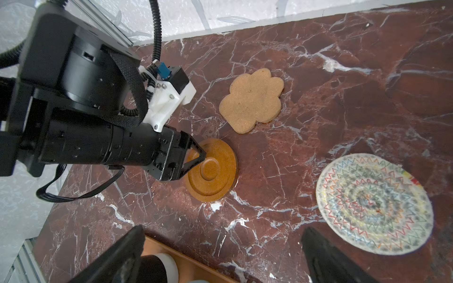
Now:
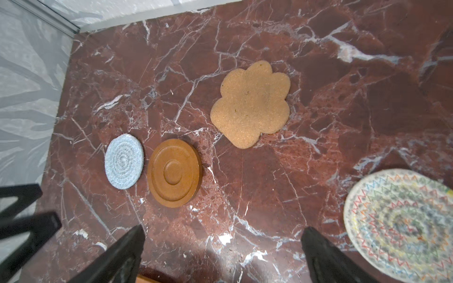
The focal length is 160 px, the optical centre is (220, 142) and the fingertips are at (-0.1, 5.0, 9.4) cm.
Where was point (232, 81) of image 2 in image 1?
[239, 82]
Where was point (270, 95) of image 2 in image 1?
[267, 93]
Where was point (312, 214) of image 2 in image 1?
[291, 189]
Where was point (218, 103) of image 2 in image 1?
[226, 97]
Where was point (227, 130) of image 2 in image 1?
[230, 118]
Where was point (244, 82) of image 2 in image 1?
[248, 83]
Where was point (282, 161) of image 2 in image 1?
[271, 144]
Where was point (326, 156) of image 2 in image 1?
[307, 142]
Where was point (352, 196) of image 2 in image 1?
[324, 173]
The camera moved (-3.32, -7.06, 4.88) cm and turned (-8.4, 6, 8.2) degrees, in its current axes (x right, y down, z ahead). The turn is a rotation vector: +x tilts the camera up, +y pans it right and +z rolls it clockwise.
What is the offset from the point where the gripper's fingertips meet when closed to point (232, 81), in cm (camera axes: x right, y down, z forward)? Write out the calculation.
Same point in image 1: (239, 82)
Lens distortion: small
Corrected for the turn = (239, 82) rotated by (8.4, -6, -8.2) degrees = (212, 53)
Shift in y = 53 − 81 = -28 px
Pixels from centre = 53 − 142 = -89 px
Depth = (focal length × move down − pixels from centre × move ahead) / shift = (160 × (-7.06) − (-89) × 4.88) / (-28) = (-1129.6 − (-434.32)) / (-28) = -695.28 / (-28) = 24.8 cm
Right of the camera ≈ 1.9 cm
Down from the camera ≈ -8.8 cm
From the fingertips = (right, down, depth) − fingertips = (1.9, -8.8, 24.8) − (-0.1, 5.0, 9.4) = (2.0, -13.8, 15.4) cm
Would the fingertips close on that exact spot? no
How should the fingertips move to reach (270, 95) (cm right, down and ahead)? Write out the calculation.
Same point in image 1: (267, 93)
Lens distortion: small
Corrected for the turn = (267, 93) rotated by (8.4, -6, -8.2) degrees = (242, 62)
Shift in y = 62 − 95 = -33 px
Pixels from centre = 62 − 142 = -80 px
Depth = (focal length × move down − pixels from centre × move ahead) / shift = (160 × (-7.06) − (-80) × 4.88) / (-33) = (-1129.6 − (-390.4)) / (-33) = -739.2 / (-33) = 22.4 cm
Right of the camera ≈ 7.1 cm
Down from the camera ≈ -6.1 cm
From the fingertips = (right, down, depth) − fingertips = (7.1, -6.1, 22.4) − (-0.1, 5.0, 9.4) = (7.2, -11.1, 13.0) cm
Would the fingertips close on that exact spot? no
